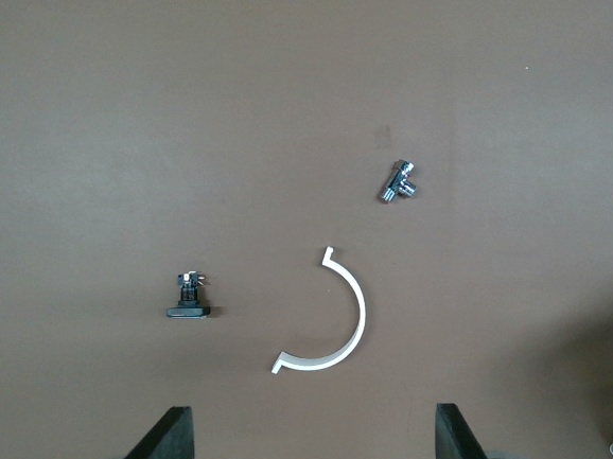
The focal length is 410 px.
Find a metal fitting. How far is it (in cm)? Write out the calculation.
Pixel: (397, 184)
Opposite edges: (389, 178), (415, 190)
Size in the image = sqrt((415 - 389)^2 + (190 - 178)^2) = 29 px
Actual size ≈ 3.9 cm
Depth = focal length * actual size / size in the image = 410 * 3.9 / 29 = 55.1 cm
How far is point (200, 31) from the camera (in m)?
0.545
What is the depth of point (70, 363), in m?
0.594
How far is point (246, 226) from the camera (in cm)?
57.4
